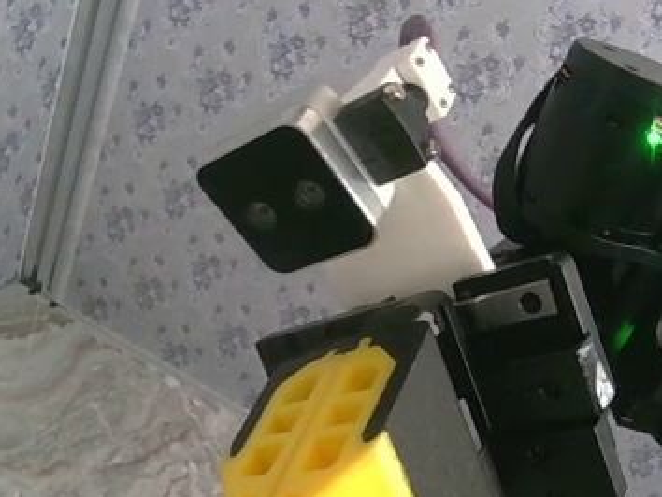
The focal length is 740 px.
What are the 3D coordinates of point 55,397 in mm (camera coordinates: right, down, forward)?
(-274, 148, 727)

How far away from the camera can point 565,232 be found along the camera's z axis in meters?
0.250

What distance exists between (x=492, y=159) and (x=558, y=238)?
469 mm

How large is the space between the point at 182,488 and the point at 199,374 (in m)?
0.229

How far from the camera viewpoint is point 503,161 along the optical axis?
27.2 cm

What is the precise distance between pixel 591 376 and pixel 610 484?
2.9 centimetres

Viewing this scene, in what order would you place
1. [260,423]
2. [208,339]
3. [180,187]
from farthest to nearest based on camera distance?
1. [208,339]
2. [180,187]
3. [260,423]

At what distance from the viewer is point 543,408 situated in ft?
0.632

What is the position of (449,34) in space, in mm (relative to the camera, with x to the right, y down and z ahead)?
(108, -193, 684)

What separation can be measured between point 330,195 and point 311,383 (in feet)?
0.166

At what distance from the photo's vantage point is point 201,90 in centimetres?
78.0

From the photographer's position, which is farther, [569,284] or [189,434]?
[189,434]

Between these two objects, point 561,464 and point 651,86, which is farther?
point 651,86

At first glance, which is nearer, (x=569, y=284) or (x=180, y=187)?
(x=569, y=284)

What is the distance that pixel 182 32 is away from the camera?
30.13 inches

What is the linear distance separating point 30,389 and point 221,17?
41.1 cm

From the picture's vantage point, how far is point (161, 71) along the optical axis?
2.581 feet

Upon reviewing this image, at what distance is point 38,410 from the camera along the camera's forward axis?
0.704 m

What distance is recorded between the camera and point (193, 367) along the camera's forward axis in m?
0.902

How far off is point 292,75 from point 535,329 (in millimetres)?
587

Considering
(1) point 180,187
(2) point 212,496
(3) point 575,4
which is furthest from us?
(1) point 180,187

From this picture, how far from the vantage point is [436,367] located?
17.7 cm

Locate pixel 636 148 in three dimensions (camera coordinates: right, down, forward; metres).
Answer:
(0.098, -0.032, 0.235)
